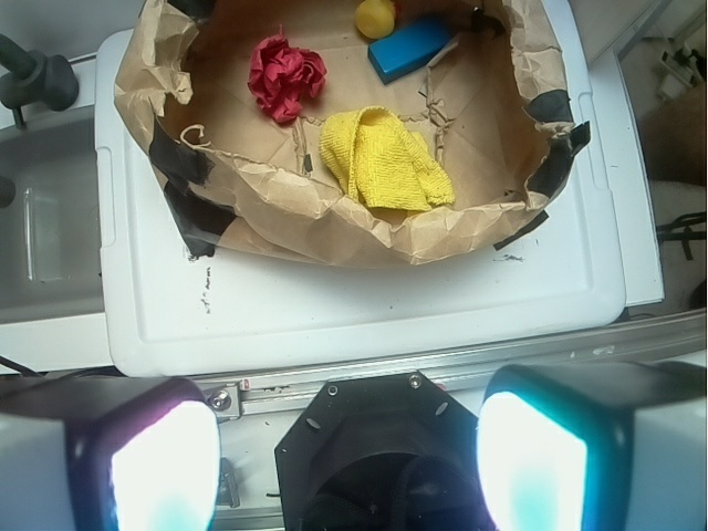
Q: How far into the scene is the crinkled brown-paper basin at <332, 228>, counting from the camera?
(A) 0.33 meters
(B) 1.15 meters
(C) 0.61 meters
(D) 0.17 meters
A: (D)
Q: Range to the smooth blue rectangular block at <412, 48>?
(A) 0.28 meters
(B) 0.15 meters
A: (A)
Q: Range to the small glossy yellow rubber duck at <375, 17>?
(A) 2.80 meters
(B) 0.26 meters
(C) 0.58 meters
(D) 1.28 meters
A: (B)
Q: Which would the camera see as farther away: the bunchy red cloth at <285, 75> or point <235, 274>?
(A) the bunchy red cloth at <285, 75>
(B) point <235, 274>
A: (B)
Q: Out of point <156, 81> and point <415, 95>, which one is the farther away?
(A) point <415, 95>
(B) point <156, 81>
A: (A)
